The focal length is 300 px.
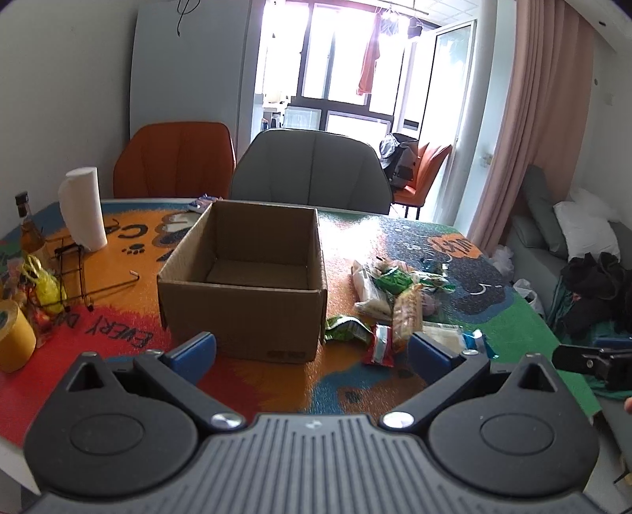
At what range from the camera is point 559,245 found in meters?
1.521

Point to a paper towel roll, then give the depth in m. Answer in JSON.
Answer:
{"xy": [82, 210], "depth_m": 0.380}

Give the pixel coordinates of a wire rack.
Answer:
(74, 273)

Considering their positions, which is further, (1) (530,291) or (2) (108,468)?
(1) (530,291)

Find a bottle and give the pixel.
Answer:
[29,229]

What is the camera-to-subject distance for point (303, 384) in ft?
0.950

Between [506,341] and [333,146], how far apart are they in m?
0.735

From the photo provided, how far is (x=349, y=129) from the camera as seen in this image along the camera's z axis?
320.3 cm

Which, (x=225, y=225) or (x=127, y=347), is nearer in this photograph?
(x=127, y=347)

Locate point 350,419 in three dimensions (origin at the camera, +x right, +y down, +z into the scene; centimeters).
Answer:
(0.9, 3.5, 6.0)

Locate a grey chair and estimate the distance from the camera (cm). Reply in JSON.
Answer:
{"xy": [311, 174], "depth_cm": 88.9}

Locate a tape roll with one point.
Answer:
(13, 336)

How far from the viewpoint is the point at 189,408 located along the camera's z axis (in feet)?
0.205

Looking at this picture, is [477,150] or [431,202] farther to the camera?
[431,202]

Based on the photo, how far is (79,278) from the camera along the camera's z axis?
356mm

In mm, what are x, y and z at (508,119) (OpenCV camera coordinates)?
(1324, -988, 1483)

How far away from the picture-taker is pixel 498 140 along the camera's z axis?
1607mm

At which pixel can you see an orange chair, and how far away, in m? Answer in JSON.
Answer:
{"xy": [173, 158], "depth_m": 0.935}

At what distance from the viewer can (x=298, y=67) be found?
2770mm

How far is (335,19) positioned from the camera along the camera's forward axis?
245.9cm

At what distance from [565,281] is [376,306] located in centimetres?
169.1

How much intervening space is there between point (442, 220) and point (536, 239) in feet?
2.492

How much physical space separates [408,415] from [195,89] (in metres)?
1.196
